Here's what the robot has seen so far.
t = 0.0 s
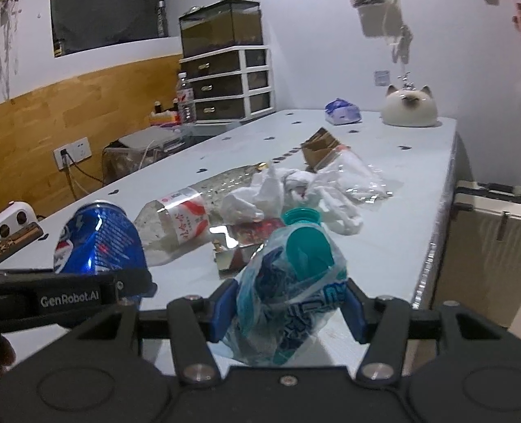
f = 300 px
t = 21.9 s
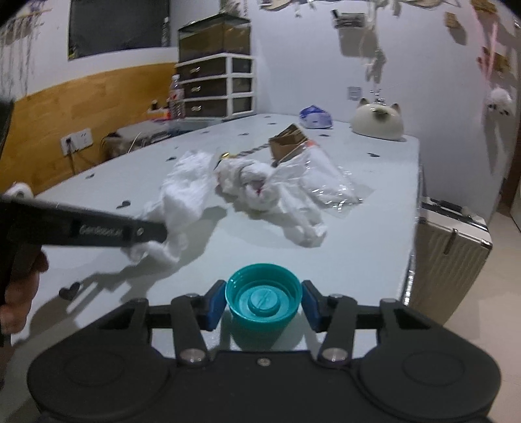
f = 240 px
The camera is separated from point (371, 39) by 65 cm.
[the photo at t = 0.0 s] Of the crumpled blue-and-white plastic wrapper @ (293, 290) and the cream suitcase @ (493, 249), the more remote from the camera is the cream suitcase.
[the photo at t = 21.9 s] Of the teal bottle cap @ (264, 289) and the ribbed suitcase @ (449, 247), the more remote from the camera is the ribbed suitcase.
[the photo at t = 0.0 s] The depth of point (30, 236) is 48 cm.
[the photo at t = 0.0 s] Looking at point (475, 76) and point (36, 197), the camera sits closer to point (475, 76).
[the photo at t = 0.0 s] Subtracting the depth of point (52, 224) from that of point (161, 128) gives 71 cm.
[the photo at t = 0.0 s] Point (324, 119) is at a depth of 99 cm.
